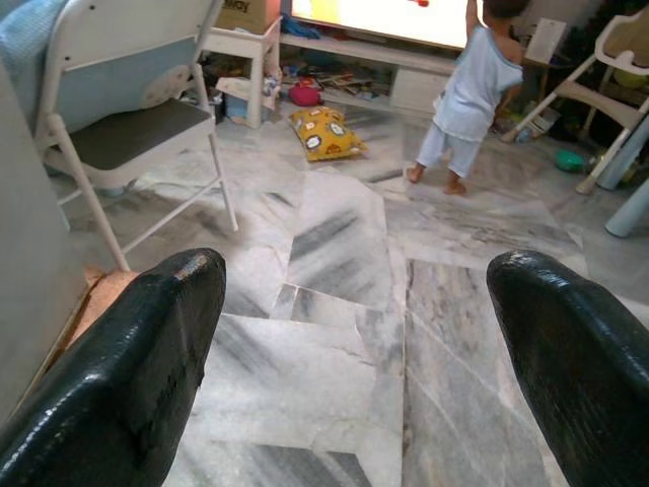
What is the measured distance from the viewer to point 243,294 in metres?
1.14

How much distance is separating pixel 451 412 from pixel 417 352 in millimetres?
167

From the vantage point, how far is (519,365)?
0.09 meters

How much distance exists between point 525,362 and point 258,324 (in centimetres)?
102.2

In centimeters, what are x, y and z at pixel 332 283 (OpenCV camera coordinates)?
(2.1, 13.3, 121.8)

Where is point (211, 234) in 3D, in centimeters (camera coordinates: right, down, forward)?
(-35.9, -1.1, 130.6)

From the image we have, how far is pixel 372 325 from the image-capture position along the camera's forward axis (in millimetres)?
1115

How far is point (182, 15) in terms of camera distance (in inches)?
33.51

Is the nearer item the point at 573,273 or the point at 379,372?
the point at 573,273

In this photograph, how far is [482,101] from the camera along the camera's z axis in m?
1.48

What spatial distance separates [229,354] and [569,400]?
987mm

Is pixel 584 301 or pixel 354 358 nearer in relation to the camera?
pixel 584 301

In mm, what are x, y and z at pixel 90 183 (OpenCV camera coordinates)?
(-470, -110, 826)

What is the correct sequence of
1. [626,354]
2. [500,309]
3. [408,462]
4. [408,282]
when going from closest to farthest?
[626,354], [500,309], [408,462], [408,282]

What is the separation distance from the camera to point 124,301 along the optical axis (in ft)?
0.23

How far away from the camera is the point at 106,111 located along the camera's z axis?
35.19 inches

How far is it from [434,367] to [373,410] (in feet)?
0.69

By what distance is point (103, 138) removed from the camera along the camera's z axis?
2.938 ft

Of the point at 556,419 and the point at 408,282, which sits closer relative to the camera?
the point at 556,419

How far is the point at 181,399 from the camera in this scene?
0.249 ft

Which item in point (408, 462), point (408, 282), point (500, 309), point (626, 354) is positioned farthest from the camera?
point (408, 282)

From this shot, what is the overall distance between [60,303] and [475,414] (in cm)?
88.7

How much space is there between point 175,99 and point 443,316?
943 millimetres
